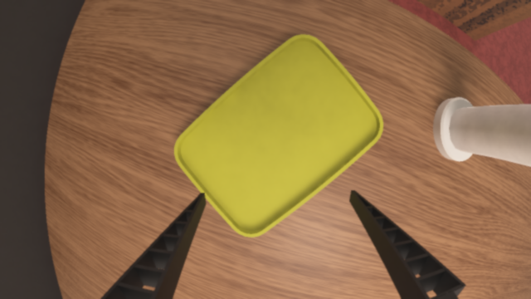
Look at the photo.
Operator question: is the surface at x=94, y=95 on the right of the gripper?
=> no
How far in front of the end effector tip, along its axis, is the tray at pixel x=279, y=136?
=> 12.1 cm
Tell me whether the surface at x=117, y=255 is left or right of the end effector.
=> left
